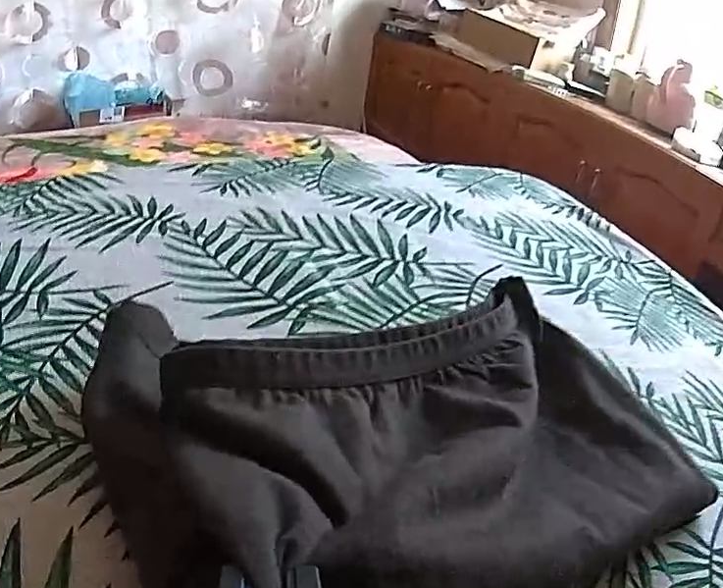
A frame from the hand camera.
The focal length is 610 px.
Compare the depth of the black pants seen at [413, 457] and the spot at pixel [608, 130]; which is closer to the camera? the black pants seen at [413, 457]
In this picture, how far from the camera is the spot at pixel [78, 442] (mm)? 187 millimetres
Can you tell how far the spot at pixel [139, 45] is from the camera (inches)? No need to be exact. 72 inches
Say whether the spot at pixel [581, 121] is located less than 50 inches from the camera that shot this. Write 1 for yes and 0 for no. 0
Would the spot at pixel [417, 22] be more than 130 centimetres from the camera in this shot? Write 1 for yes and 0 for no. 1
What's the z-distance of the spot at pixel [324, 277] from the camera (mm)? 317 millimetres
